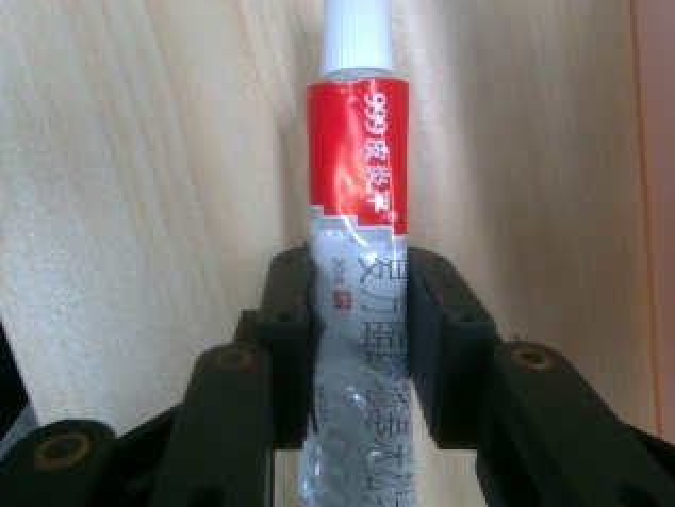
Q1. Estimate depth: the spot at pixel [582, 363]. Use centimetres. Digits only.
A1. 13.1

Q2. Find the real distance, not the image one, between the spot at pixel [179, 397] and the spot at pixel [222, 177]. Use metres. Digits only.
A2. 0.057

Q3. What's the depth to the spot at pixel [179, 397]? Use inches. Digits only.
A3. 4.6

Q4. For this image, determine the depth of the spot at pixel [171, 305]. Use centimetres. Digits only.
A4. 11.3

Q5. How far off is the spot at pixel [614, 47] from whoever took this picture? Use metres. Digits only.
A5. 0.121

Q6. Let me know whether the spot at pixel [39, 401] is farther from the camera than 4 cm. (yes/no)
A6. Yes

